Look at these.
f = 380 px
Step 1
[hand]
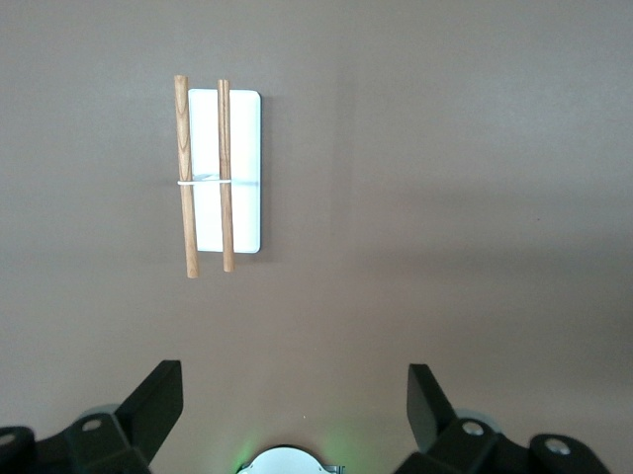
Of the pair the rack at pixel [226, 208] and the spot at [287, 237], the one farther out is the spot at [287, 237].
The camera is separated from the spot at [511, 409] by 65.7 cm.
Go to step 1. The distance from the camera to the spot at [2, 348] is 66.3 cm.
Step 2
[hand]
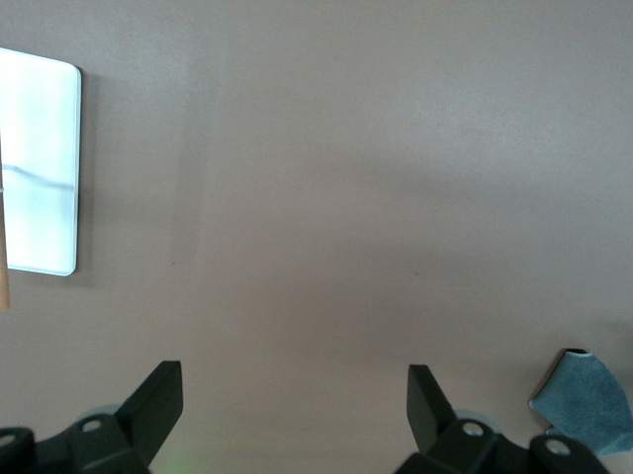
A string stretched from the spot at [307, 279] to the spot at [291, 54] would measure 26.6 cm.
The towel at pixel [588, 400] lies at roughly 57.6 cm from the camera.
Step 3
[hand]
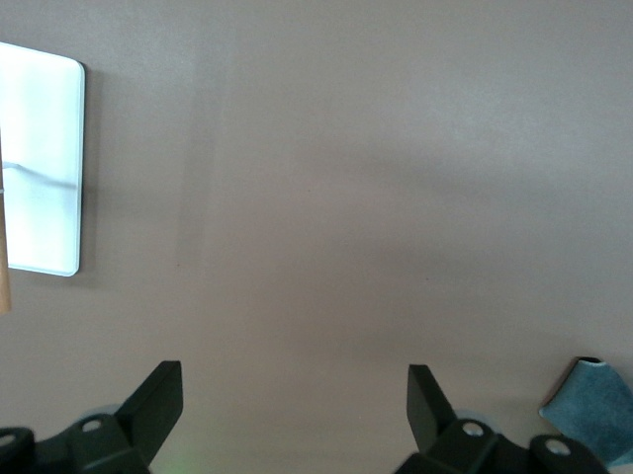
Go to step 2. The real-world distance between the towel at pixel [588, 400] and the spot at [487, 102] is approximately 47.5 cm.
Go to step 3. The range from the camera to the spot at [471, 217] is 47.1 cm.
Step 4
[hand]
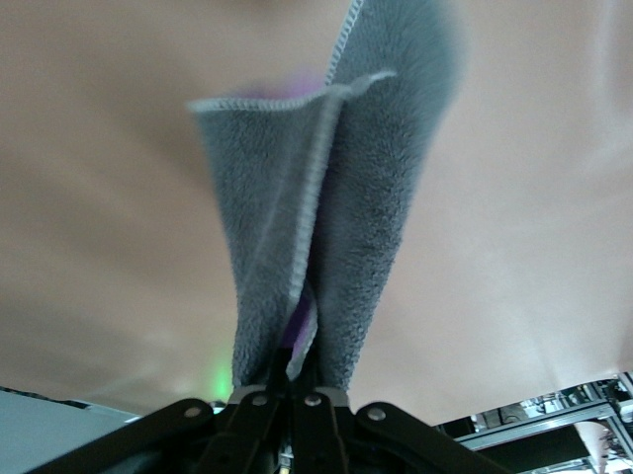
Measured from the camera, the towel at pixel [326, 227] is 17.6 cm away.
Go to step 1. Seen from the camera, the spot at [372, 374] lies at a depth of 65.1 cm.
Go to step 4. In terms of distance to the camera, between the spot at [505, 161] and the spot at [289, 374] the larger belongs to the spot at [505, 161].
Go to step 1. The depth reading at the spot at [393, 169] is 56.7 cm.
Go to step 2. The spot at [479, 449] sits 9.7 cm from the camera.
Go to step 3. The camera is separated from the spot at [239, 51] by 39.3 cm.
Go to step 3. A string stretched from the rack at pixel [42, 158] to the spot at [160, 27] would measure 19.0 cm.
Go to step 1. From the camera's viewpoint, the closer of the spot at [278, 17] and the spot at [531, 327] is the spot at [278, 17].
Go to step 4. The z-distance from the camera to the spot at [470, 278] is 64.9 cm.
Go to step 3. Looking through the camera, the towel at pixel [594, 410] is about 56.0 cm away.
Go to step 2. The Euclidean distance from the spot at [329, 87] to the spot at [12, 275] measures 43.9 cm.
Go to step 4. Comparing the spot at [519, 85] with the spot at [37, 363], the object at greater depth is the spot at [37, 363].
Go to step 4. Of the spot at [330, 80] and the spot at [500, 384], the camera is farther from the spot at [500, 384].
